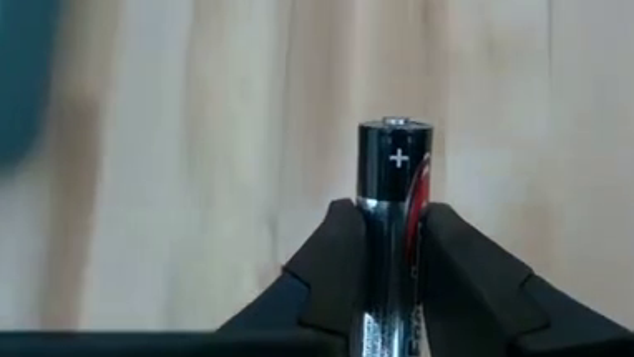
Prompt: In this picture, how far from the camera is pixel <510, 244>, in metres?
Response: 0.220 metres.

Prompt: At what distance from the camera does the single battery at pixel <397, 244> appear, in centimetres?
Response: 9.4 centimetres.

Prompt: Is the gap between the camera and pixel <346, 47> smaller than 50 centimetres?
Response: Yes.

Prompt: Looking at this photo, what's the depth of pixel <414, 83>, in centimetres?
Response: 23.8 centimetres.

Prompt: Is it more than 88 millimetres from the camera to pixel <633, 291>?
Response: Yes.

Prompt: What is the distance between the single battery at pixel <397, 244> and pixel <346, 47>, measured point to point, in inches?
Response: 6.8 inches.

